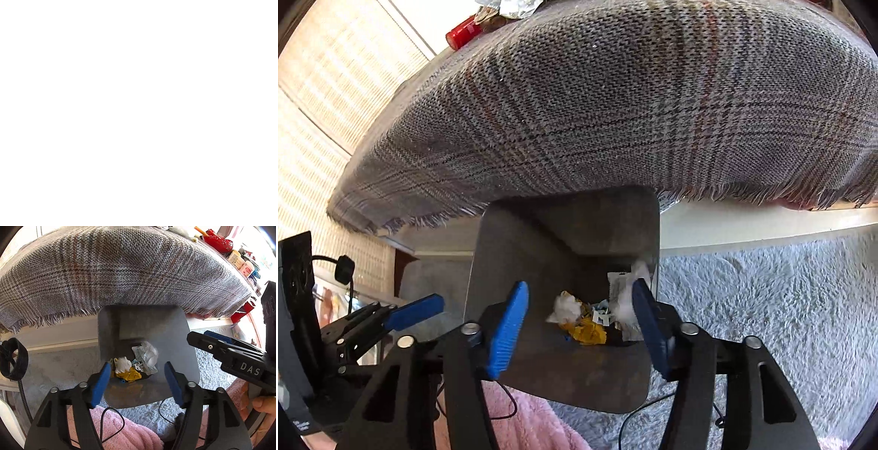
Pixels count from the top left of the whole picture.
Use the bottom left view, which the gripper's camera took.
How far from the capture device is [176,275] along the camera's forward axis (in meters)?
0.137

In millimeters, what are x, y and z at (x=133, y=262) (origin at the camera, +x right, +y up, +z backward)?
(-6, 91, -106)

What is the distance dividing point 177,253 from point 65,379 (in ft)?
1.601

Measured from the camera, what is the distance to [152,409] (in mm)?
346

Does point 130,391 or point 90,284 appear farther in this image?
point 130,391

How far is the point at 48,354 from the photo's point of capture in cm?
32.5

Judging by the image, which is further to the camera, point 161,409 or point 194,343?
point 161,409

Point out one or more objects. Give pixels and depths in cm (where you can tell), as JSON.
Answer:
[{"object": "dark bin", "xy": [186, 346]}, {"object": "white paper ball", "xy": [123, 363], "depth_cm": 17.2}, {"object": "plaid cloth", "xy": [120, 270], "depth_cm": 11.6}, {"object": "yellow wrapper", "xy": [133, 376], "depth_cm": 17.1}]

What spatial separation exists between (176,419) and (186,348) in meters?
0.365

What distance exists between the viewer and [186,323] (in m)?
0.226

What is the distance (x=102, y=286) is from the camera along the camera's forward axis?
135mm

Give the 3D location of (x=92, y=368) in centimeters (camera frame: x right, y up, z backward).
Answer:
(-17.3, -11.9, -36.4)

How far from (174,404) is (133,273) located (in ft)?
1.544

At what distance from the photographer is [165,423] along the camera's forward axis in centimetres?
32.5

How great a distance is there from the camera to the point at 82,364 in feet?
1.179

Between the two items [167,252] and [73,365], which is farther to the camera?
[73,365]

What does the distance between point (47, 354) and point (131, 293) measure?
1.400ft

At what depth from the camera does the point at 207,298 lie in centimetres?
21.0
